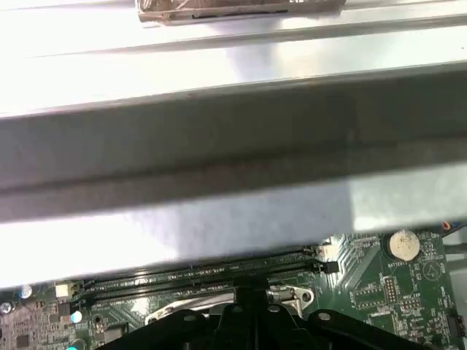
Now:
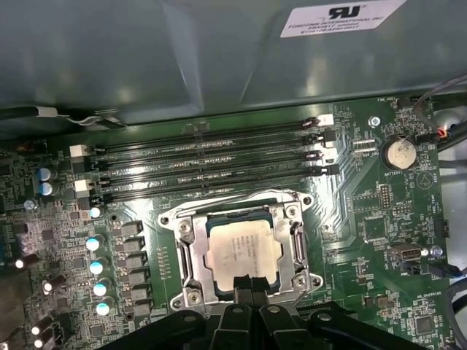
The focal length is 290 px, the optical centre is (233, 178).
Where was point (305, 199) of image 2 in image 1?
[304, 295]
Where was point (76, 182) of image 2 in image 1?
[57, 287]
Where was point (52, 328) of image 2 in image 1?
out of view
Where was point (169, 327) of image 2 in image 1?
on the gripper
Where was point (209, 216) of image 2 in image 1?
hidden
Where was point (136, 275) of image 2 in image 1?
out of view
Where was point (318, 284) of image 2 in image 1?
out of view
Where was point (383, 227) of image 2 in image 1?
[391, 324]
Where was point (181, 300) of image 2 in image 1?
out of view
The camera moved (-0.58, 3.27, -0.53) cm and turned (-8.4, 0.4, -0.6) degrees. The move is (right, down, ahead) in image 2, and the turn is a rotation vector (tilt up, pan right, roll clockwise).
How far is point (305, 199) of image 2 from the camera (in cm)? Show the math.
Same point in image 1: (304, 295)
Lens distortion: small
Without the rotation = (304, 295) rotated by (8.4, -0.4, 0.6) degrees = (298, 249)
Disparity in y = 249 − 199 = 50 px
Pixels from centre = 249 − 178 = 71 px
Depth = (focal length × move down − pixels from centre × move ahead) / disparity = (290 × 3.27 − 71 × (-0.53)) / 50 = (948.3 − (-37.63)) / 50 = 985.93 / 50 = 19.7 cm
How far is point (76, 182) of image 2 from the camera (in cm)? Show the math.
Same point in image 1: (57, 287)
Lens distortion: small
Without the rotation = (57, 287) rotated by (8.4, -0.4, 0.6) degrees = (61, 239)
Disparity in y = 239 − 182 = 57 px
Pixels from centre = 239 − 178 = 61 px
Depth = (focal length × move down − pixels from centre × move ahead) / disparity = (290 × 3.27 − 61 × (-0.53)) / 57 = (948.3 − (-32.33)) / 57 = 980.63 / 57 = 17.2 cm
